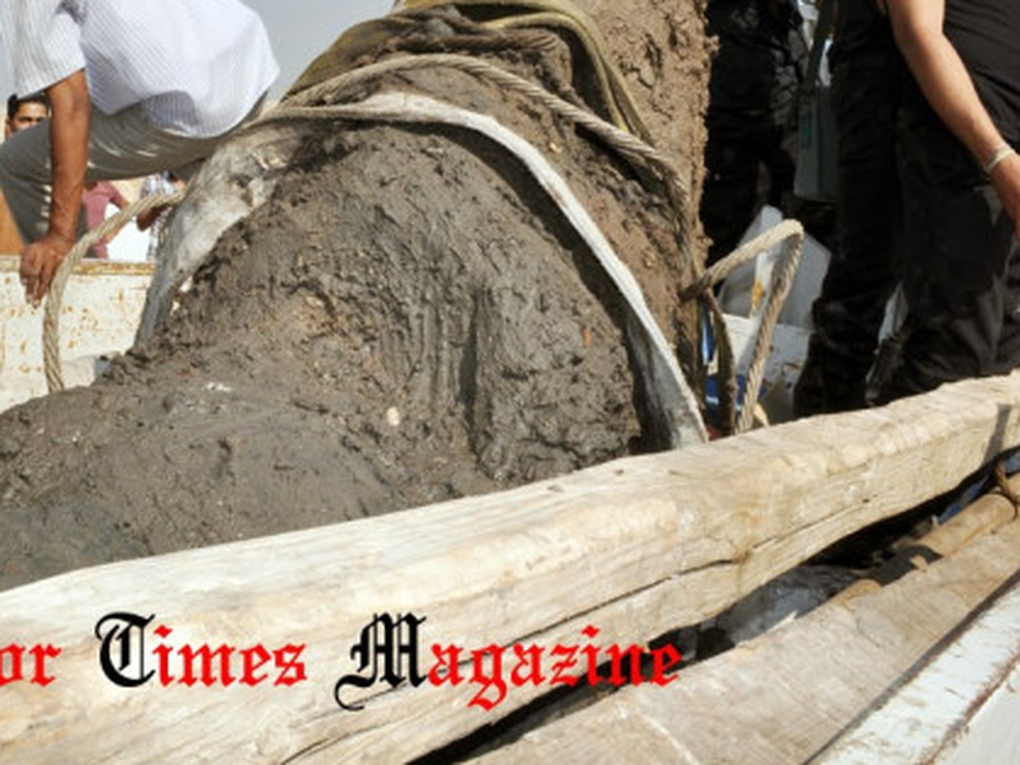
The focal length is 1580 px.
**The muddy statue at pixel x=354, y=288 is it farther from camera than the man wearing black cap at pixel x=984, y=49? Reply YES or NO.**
NO.

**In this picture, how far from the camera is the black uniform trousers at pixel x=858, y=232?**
Approx. 10.7 ft.

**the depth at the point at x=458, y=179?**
Approx. 7.0 ft.

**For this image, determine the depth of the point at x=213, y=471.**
Approx. 5.8 ft.

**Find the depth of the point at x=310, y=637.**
Approx. 4.4 ft.

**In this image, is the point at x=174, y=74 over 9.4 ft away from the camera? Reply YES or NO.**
YES.

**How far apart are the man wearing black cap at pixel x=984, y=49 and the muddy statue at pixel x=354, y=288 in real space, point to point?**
Approx. 4.9 ft.

